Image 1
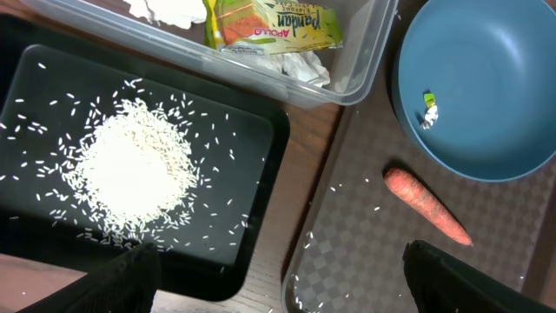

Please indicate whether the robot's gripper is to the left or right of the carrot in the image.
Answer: left
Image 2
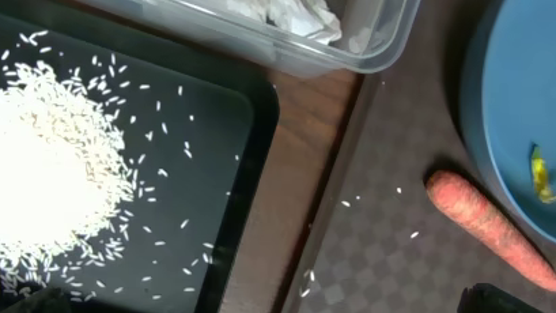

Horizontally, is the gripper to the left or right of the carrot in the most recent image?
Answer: left
